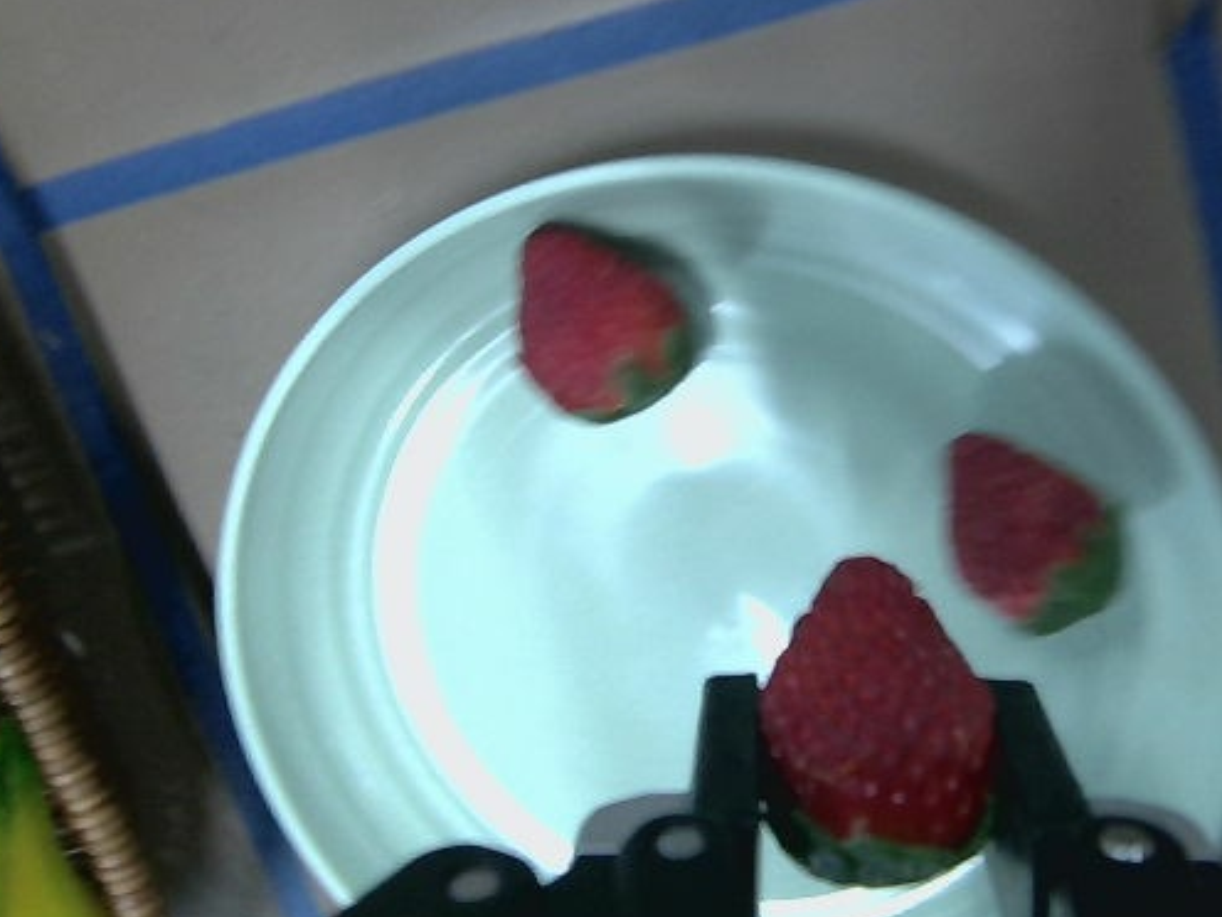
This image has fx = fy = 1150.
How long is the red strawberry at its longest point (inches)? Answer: 1.7in.
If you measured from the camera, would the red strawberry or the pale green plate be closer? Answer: The red strawberry.
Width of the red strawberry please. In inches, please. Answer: 1.1in.
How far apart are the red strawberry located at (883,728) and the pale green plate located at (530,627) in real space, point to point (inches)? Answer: 5.0in.
